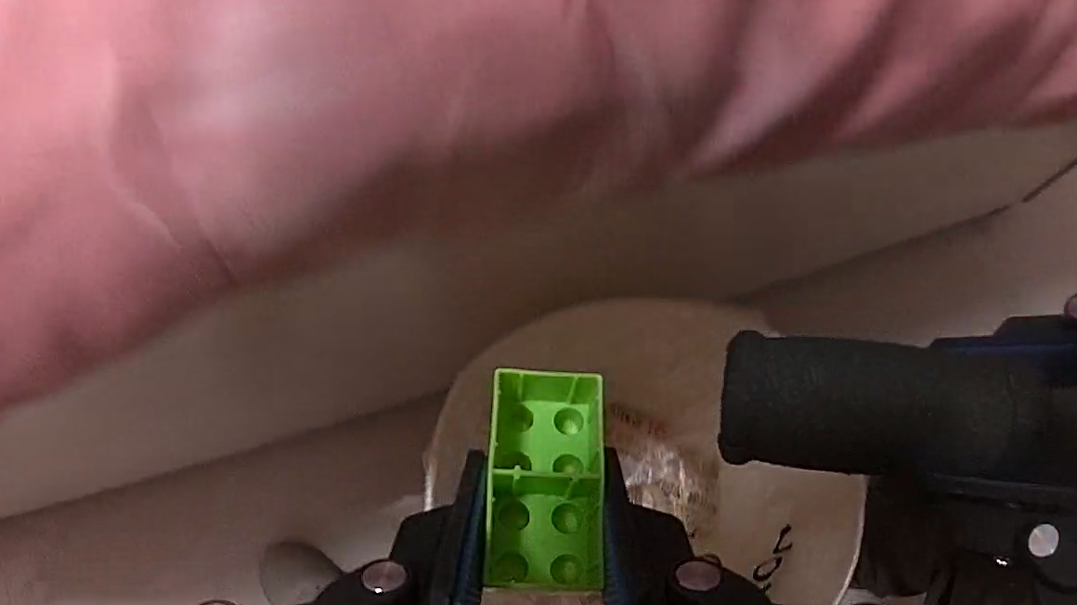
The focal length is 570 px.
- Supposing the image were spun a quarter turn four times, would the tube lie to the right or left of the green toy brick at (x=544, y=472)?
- Right
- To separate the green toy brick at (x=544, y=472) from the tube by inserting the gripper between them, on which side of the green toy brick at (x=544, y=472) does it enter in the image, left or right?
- Right
